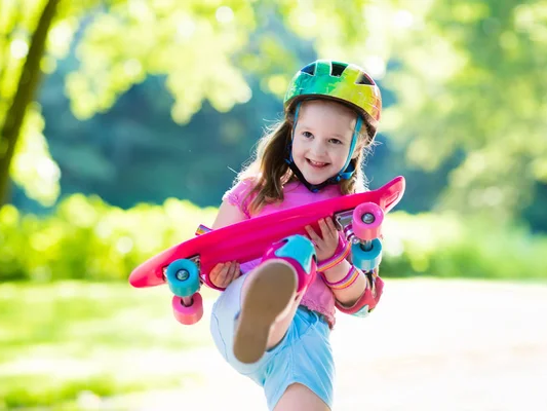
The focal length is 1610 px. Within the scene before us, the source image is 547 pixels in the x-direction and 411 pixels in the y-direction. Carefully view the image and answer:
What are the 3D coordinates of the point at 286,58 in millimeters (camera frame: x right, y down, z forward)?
(229, -2529, 27647)

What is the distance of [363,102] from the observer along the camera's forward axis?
5.42 metres

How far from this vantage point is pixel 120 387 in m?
11.4

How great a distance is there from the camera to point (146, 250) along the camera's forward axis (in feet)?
86.9

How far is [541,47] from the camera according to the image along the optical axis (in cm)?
3546

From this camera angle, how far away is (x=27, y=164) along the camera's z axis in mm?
33329

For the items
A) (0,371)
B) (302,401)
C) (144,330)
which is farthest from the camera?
(144,330)

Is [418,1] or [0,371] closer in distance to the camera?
[0,371]

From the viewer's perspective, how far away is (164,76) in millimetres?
62498

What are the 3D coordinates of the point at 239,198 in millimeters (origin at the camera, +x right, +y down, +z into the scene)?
(-118, -23, 5612)

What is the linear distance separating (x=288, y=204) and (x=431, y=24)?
27.8 meters

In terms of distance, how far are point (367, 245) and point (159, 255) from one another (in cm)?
67

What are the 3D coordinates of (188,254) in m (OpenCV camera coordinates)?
(-0.27, 0.15, 5.10)

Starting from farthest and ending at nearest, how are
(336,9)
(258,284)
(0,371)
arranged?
(336,9) → (0,371) → (258,284)

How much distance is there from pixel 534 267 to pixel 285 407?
31.8 m

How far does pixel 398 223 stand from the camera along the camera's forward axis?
112ft

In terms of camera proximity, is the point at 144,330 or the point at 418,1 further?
the point at 418,1

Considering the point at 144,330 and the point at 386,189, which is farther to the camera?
the point at 144,330

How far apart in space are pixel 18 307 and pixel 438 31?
15057 mm

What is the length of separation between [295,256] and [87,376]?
7914 mm

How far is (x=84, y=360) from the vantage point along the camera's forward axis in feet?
45.4

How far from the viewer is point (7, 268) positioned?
2490 cm

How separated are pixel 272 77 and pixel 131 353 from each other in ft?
47.8
